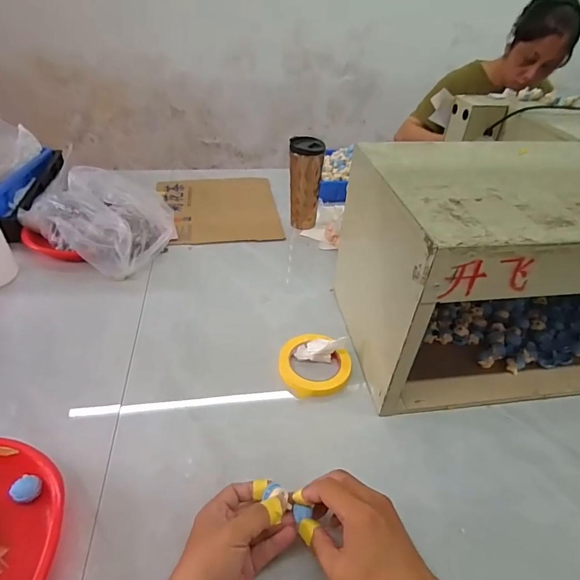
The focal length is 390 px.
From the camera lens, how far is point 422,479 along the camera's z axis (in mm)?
488

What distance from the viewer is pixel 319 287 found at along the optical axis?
74.4 centimetres

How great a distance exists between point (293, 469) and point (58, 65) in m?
2.128

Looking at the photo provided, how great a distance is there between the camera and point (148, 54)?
1795 mm

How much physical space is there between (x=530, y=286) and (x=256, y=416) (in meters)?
0.366

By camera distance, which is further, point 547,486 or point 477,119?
point 477,119

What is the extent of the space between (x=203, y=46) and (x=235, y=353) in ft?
5.847

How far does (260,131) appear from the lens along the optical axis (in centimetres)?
210.4

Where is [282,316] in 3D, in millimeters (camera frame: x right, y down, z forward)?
(-13, 47, 687)

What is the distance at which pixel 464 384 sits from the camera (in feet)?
1.905

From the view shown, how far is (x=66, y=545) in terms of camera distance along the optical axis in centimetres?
40.3

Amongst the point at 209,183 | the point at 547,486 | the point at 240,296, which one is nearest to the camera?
the point at 547,486

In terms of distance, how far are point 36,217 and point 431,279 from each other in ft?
2.492

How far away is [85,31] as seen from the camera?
1753 mm

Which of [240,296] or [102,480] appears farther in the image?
[240,296]

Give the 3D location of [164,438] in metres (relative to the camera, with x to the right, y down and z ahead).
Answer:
(-0.160, 0.190, 0.493)

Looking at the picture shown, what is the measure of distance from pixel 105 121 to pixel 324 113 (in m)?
1.119

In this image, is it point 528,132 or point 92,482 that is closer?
point 92,482

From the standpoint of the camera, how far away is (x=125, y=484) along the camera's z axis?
0.453 meters

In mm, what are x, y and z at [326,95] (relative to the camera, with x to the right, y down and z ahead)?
(190, -1021, 2021)

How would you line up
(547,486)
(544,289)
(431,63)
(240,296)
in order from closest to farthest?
(544,289) < (547,486) < (240,296) < (431,63)

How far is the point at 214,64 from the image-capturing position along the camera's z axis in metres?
1.882

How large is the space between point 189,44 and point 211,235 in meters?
1.424
